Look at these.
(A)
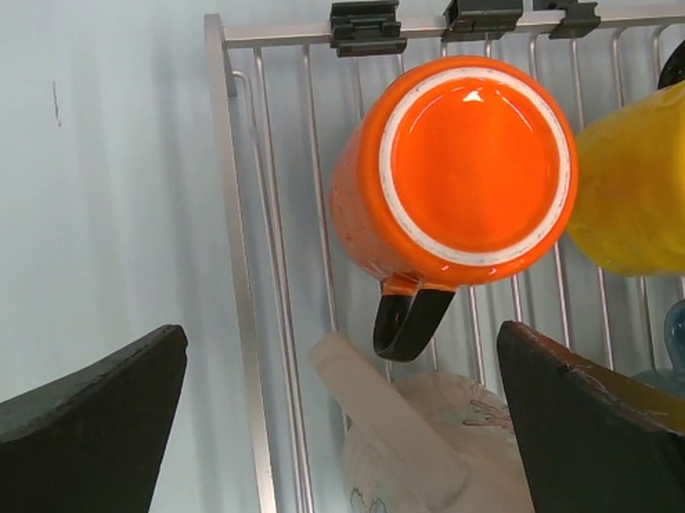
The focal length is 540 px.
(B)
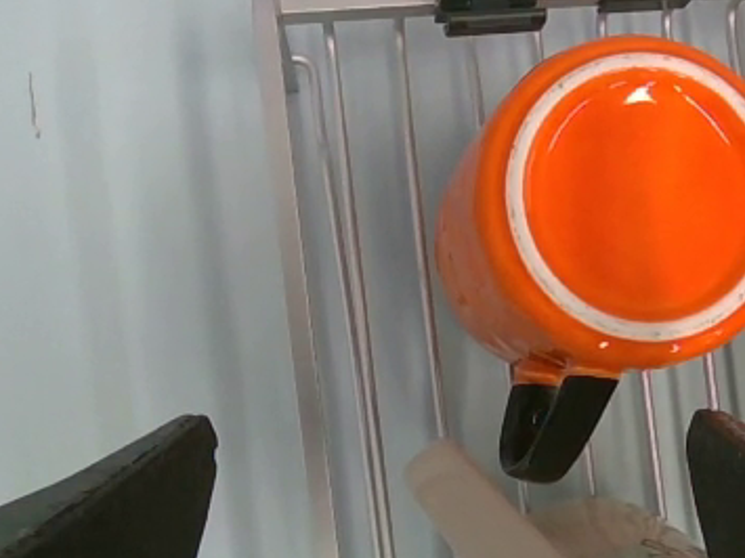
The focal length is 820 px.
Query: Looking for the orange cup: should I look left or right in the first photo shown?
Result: Right
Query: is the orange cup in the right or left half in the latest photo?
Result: Right
